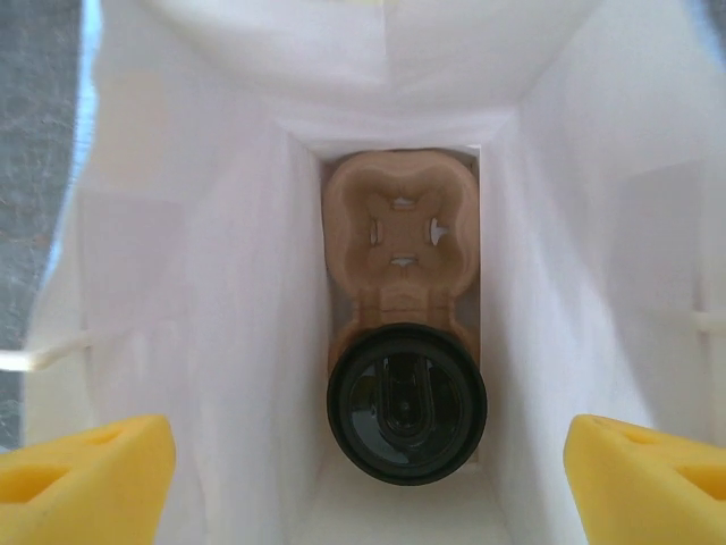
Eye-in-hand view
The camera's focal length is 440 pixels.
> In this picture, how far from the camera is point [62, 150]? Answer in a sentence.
That's 36.7 cm.
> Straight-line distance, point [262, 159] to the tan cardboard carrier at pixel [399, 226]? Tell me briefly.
approx 16.9 cm
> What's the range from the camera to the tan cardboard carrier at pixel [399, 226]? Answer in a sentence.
The tan cardboard carrier at pixel [399, 226] sits about 33.7 cm away.
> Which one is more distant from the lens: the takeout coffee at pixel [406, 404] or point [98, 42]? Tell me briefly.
Looks like the takeout coffee at pixel [406, 404].
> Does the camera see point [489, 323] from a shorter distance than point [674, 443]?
Nope.
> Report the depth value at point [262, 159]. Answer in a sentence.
It's about 18.3 cm away.
